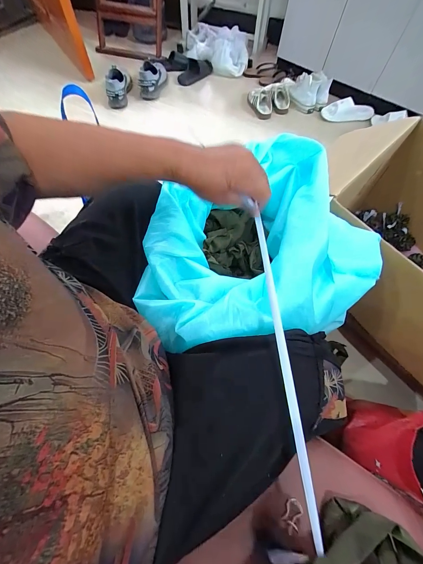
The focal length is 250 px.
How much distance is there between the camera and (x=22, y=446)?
0.489 ft

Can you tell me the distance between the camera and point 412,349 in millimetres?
592

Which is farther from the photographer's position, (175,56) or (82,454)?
(175,56)

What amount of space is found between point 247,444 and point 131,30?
249.1cm

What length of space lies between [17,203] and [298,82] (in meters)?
1.597

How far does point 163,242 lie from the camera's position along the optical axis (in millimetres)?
420

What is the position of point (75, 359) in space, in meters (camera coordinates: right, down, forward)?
(-0.100, 0.057, 0.184)

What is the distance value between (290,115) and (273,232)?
3.991 ft

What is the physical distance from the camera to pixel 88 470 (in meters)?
0.159

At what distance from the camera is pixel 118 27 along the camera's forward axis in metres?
1.808

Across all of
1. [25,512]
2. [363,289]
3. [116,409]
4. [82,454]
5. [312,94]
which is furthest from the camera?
[312,94]

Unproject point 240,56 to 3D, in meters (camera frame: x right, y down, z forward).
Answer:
(0.179, -1.385, 1.541)

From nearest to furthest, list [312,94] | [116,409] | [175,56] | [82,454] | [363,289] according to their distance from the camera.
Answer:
[82,454] < [116,409] < [363,289] < [312,94] < [175,56]

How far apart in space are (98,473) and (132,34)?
2.475 metres

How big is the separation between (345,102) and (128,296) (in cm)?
164.7

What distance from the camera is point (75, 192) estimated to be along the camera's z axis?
1.057 feet

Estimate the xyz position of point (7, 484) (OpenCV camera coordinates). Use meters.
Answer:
(-0.111, 0.110, 0.136)

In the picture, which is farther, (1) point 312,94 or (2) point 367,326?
(1) point 312,94

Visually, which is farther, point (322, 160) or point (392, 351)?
point (392, 351)

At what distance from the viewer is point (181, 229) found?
1.391 ft

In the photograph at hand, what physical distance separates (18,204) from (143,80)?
1.516m

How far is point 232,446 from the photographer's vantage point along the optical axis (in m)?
0.275

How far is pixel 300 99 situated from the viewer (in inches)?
53.12
